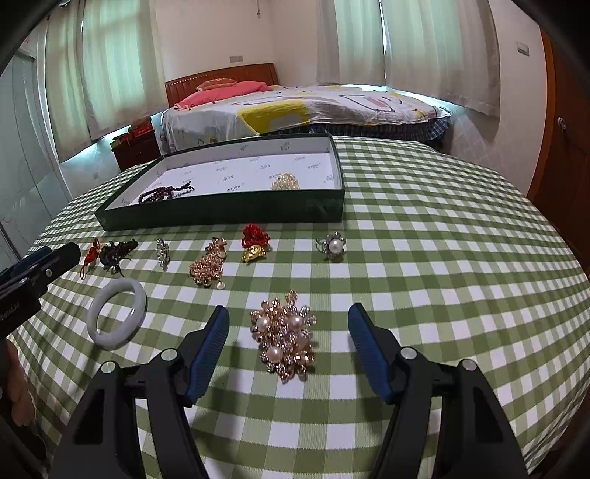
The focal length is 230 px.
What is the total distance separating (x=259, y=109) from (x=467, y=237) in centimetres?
58.0

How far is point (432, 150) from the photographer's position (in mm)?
440

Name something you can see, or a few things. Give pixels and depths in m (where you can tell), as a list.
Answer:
- green checked cloth [443, 258]: 0.161 m
- red knot charm [92, 254]: 0.203 m
- tray [221, 214]: 0.218 m
- gold charm [254, 249]: 0.183 m
- pearl ring [334, 246]

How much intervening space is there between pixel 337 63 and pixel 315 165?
1929 mm

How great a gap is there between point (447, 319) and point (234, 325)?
145 mm

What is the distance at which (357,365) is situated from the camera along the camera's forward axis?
0.366ft

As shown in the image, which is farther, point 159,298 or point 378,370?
point 159,298

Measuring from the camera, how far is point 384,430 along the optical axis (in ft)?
0.26

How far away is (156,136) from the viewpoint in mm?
1819

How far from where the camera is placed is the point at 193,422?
90 mm

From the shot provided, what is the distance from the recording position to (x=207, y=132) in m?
0.72

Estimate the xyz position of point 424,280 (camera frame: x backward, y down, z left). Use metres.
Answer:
(-0.147, 0.021, -0.104)

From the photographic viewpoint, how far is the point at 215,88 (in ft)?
5.52

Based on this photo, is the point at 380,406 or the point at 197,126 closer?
the point at 380,406

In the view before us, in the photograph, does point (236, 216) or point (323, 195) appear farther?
point (236, 216)

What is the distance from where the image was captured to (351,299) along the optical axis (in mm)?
146

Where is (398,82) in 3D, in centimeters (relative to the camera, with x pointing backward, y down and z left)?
(-114.9, -125.4, -81.4)

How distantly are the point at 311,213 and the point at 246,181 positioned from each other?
0.13 metres
